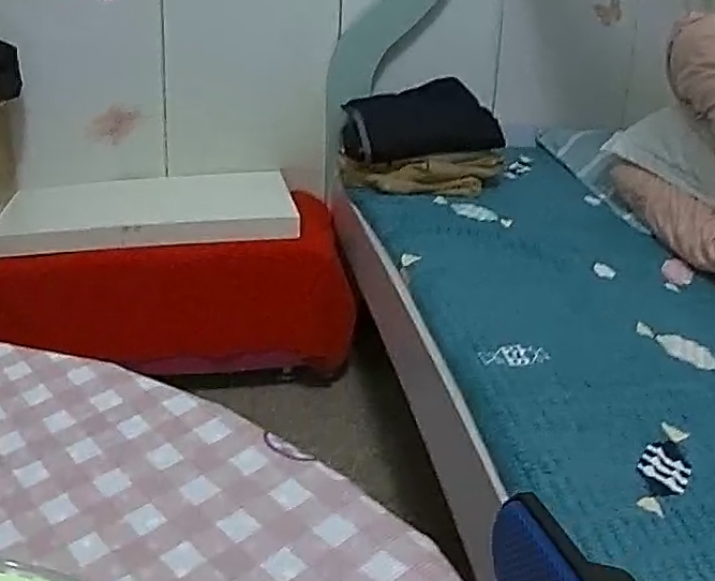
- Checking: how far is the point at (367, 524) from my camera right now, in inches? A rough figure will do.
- 9 inches
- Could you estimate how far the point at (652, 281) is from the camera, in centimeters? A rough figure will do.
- 107 centimeters
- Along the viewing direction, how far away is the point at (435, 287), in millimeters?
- 1004 millimeters
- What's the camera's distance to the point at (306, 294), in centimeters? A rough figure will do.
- 131 centimeters
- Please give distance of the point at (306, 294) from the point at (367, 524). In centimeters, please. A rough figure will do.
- 109 centimeters
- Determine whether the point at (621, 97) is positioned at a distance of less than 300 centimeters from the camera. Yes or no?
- yes
